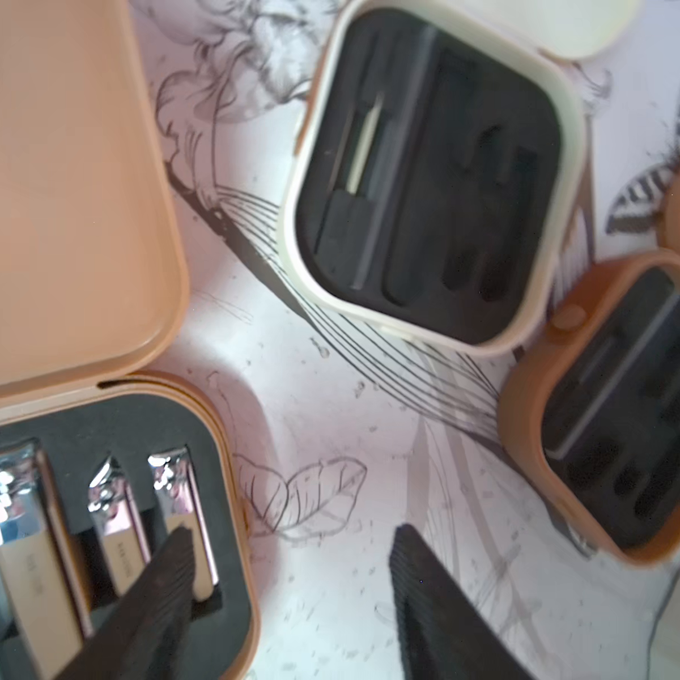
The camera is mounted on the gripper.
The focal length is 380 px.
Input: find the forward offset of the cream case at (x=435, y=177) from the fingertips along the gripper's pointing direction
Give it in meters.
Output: 0.087 m
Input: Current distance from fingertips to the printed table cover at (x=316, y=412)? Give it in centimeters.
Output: 5.8 cm
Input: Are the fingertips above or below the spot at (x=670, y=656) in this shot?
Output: above
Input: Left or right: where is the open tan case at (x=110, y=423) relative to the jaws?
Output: left
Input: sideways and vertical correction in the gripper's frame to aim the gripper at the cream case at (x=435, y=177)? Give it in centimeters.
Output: 5.1 cm to the right, 7.3 cm up
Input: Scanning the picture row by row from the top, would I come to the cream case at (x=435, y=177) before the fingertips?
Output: yes
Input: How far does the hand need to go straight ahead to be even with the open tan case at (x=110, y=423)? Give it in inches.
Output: 1.3 in
